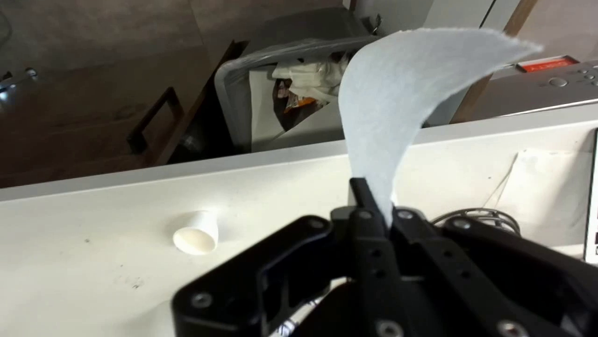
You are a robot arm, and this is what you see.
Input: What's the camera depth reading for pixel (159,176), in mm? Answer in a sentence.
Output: Its depth is about 512 mm.
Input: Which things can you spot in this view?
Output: I can see a black gripper, a curved white sheet-like piece, a small white cup, a white tabletop, a dark cable and a grey bin with rubbish in it.
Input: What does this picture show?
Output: It shows a black robotic gripper holding a curved white sheet-like piece over a white tabletop, with an open grey bin beyond the edge.
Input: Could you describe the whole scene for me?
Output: A black gripper holds a thin, curved white piece that looks like paper or cloth above a white surface. A small white cup lies on its side on the surface, and some dark cable is coiled to the right. Beyond the edge there is a grey bin with some rubbish in it, next to a dark floor.
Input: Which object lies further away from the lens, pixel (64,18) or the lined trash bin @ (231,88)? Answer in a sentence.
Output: Pixel (64,18) is deeper.
